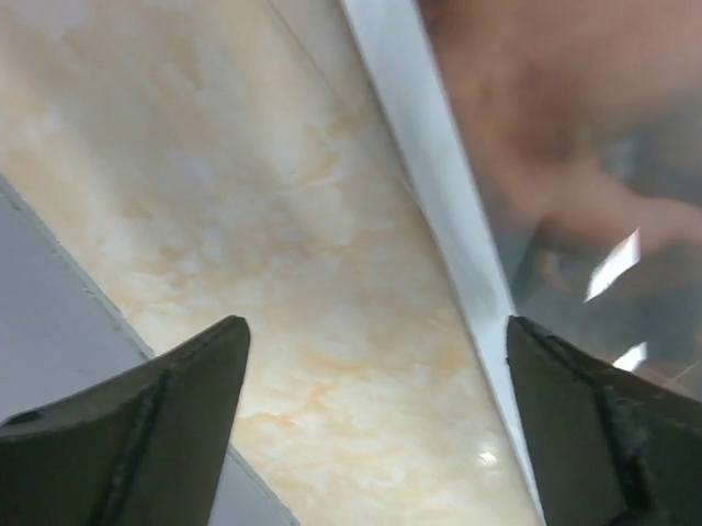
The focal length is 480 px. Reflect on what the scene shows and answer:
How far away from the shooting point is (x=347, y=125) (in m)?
0.14

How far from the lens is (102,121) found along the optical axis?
5.84 inches

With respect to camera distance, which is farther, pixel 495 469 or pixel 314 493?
pixel 314 493

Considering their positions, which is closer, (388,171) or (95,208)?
(388,171)

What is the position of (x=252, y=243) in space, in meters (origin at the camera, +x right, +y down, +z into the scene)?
(-0.033, -0.007, 0.164)

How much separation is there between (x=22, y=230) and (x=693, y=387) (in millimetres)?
296

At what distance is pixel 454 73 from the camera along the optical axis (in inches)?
4.88

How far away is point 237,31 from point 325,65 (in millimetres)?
25

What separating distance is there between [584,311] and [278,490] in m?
0.18

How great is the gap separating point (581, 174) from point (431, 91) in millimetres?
50

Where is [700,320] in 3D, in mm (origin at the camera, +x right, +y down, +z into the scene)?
(117, 19, 152)

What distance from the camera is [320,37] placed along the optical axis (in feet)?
0.41

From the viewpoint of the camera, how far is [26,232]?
232 mm

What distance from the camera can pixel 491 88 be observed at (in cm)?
12.5

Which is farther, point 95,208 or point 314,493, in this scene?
point 314,493

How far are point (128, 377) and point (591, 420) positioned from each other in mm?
90

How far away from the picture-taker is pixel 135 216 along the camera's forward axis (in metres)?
0.17

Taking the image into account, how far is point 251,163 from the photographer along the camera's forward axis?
0.486 ft

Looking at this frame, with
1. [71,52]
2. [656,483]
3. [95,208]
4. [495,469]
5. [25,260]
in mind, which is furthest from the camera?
[25,260]

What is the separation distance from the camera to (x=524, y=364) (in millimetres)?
126

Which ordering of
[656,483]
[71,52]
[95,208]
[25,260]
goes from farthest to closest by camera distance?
[25,260]
[95,208]
[71,52]
[656,483]

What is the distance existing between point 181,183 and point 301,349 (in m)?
0.08

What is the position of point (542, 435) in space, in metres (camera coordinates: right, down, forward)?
(0.047, 0.042, 0.113)
